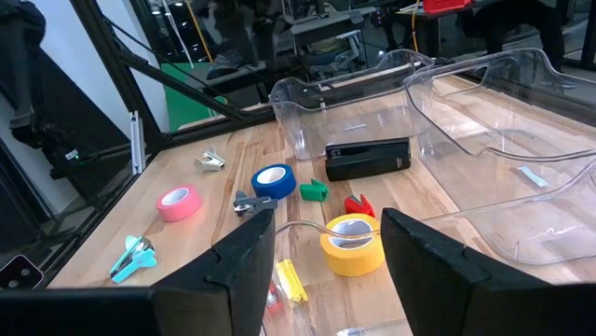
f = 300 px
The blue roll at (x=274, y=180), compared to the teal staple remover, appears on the right side in the image.
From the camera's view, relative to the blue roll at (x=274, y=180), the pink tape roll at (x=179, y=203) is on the left.
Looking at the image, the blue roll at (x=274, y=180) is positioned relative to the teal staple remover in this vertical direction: up.
